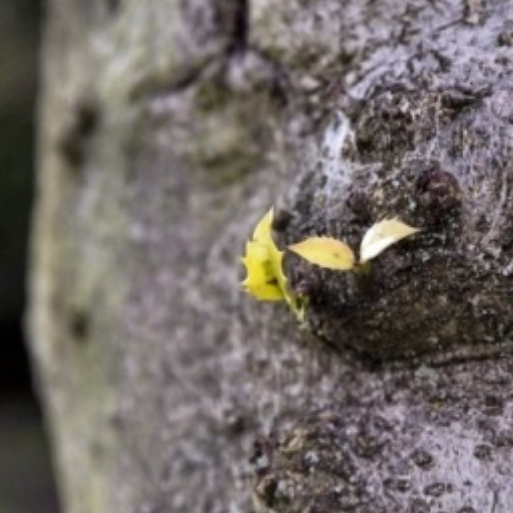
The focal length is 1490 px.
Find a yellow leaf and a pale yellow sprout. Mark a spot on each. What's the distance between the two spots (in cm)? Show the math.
Yellow leaf: pixel (264, 264), depth ≈ 34.1 cm
Pale yellow sprout: pixel (324, 252), depth ≈ 32.9 cm
Gap across the image ≈ 1.5 cm
Depth gap = 34.1 − 32.9 = 1.2 cm
Distance = √(gap across the image² + depth gap²) = √(1.5² + 1.2²) = 1.9 cm
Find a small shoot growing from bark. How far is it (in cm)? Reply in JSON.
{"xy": [314, 254], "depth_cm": 32.7}
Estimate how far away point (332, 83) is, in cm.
37.2
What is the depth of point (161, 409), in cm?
42.1
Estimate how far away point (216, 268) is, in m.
0.407
